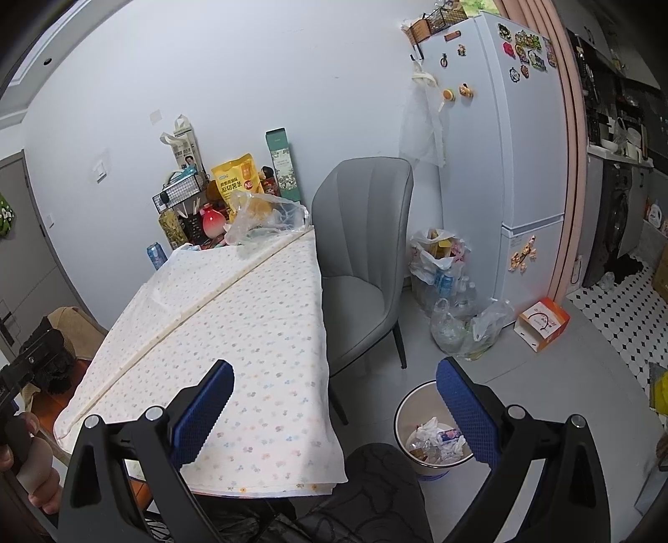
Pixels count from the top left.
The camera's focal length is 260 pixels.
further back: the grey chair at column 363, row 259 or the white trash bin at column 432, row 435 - the grey chair
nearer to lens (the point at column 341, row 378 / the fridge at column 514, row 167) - the fridge at column 514, row 167
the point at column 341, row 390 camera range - 110.7cm
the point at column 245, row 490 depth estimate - 21.0cm
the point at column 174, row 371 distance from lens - 39.4cm
